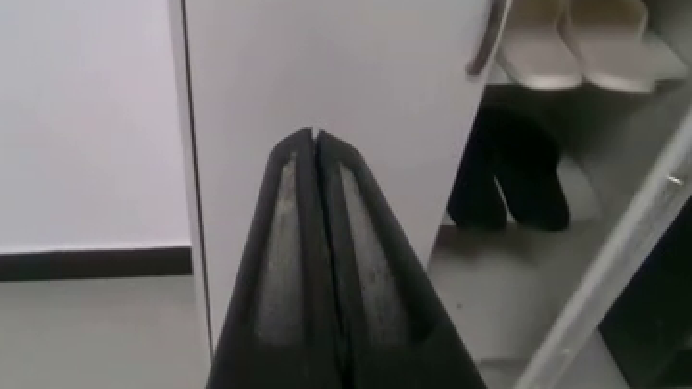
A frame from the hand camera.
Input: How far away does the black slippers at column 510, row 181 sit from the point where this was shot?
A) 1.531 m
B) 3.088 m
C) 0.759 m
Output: C
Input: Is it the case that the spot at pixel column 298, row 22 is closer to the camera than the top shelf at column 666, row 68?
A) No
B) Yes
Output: B
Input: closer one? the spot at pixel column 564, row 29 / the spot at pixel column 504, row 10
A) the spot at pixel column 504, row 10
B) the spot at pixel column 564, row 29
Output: A
